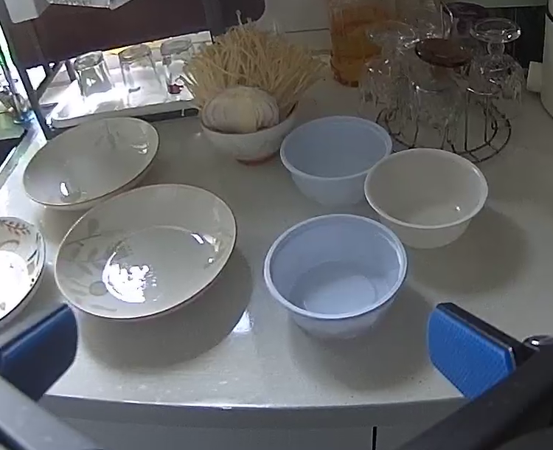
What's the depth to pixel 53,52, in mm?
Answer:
763
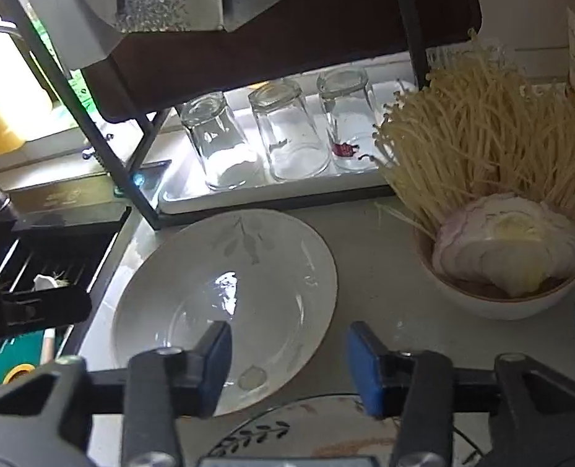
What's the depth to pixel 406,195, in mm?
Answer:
285
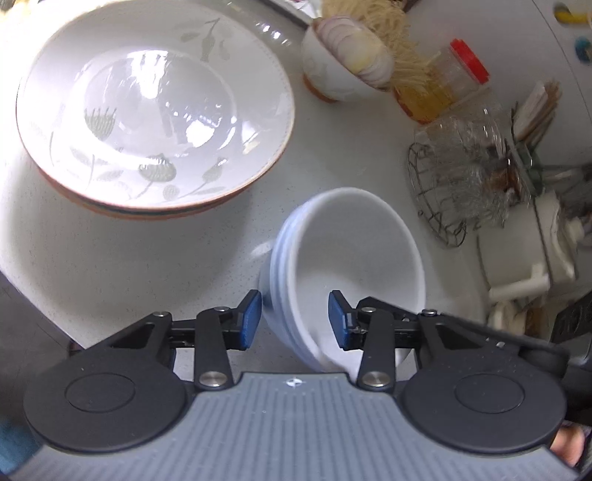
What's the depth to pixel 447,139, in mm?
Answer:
296
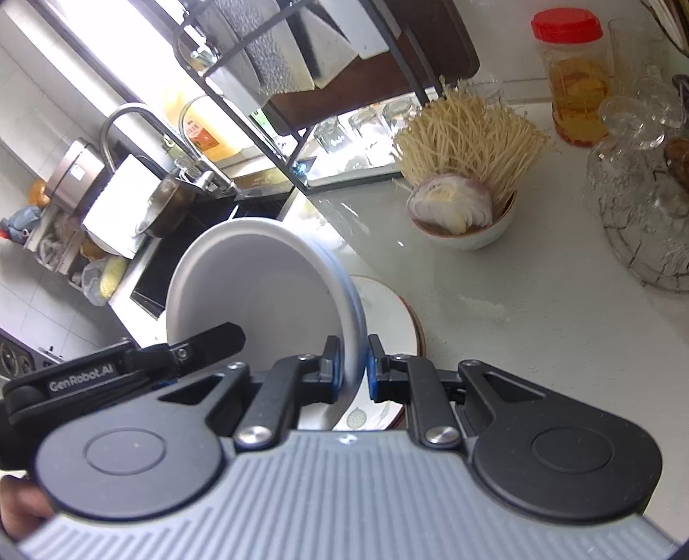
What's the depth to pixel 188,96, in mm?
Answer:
698
